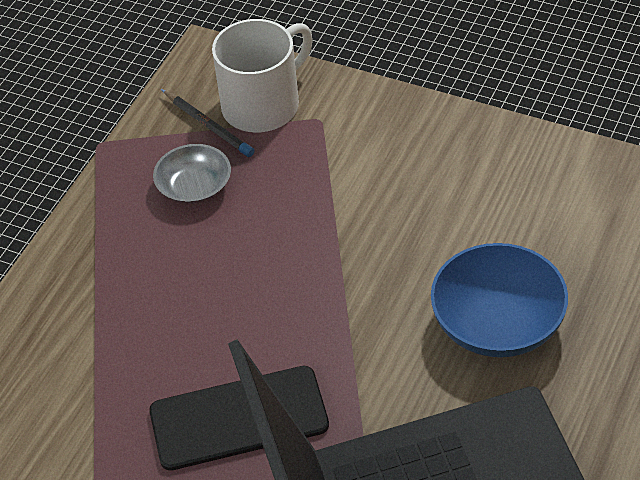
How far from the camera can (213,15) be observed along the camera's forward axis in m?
2.700

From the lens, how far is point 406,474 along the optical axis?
1303mm

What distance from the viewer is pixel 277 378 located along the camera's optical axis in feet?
4.529

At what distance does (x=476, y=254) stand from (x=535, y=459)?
21.7 centimetres

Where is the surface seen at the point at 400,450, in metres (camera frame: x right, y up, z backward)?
(0.069, -0.180, -1.318)

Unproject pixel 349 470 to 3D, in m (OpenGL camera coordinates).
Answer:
(0.025, -0.196, -1.308)

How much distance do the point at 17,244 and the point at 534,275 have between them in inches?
45.92

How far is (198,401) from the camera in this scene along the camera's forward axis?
1.369m

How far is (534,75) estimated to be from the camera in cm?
255.4

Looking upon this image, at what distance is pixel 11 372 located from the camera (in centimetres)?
141.7

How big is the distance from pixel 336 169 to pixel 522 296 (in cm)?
24.6

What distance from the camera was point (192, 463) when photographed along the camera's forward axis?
4.370ft

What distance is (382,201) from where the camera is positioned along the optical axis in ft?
5.001

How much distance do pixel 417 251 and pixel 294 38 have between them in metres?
1.230

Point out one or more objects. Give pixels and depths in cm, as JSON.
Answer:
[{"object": "phone", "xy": [229, 418], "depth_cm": 135.6}, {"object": "bowl", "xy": [192, 173], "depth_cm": 155.5}]

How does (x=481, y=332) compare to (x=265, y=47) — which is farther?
(x=265, y=47)

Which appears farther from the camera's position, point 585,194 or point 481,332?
point 585,194

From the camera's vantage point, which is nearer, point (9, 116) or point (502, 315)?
point (502, 315)
